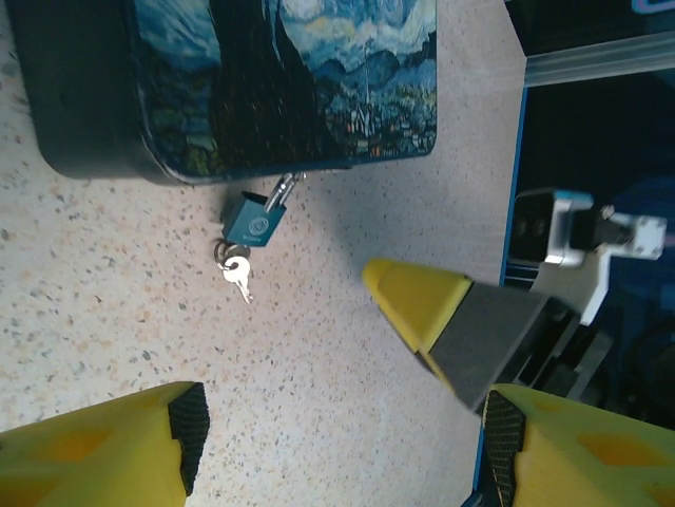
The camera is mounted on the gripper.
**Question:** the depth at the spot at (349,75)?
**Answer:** 15.8 cm

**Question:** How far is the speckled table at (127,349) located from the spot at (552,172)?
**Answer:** 71.0 cm

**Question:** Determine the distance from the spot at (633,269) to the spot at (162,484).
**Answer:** 71.4 cm

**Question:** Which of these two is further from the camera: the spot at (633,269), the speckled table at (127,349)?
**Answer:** The spot at (633,269)

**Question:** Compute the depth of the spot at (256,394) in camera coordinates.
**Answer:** 23.8 cm

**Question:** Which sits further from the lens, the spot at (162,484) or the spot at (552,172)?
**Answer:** The spot at (552,172)

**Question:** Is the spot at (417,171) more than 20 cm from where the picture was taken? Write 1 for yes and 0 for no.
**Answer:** 1

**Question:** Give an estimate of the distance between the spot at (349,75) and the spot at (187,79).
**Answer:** 7.4 cm

